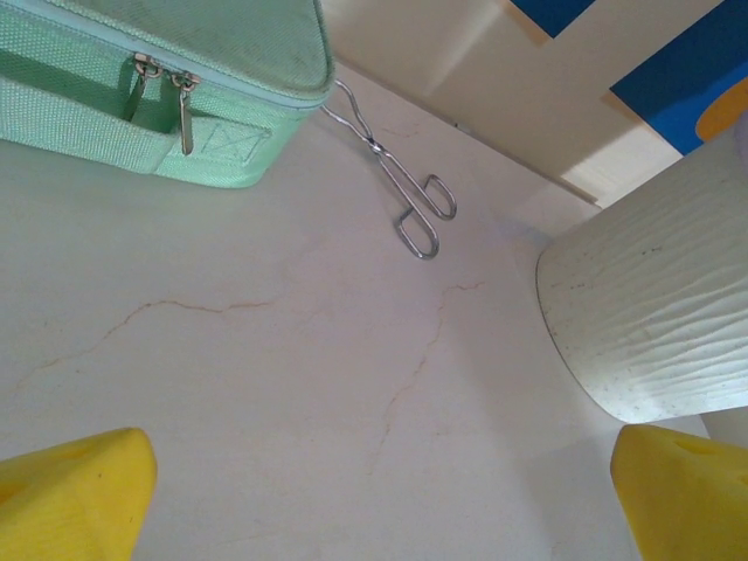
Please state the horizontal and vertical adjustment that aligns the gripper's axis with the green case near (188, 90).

8.7 centimetres to the left, then 6.0 centimetres up

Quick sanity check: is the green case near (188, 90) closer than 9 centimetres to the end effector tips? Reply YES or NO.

NO

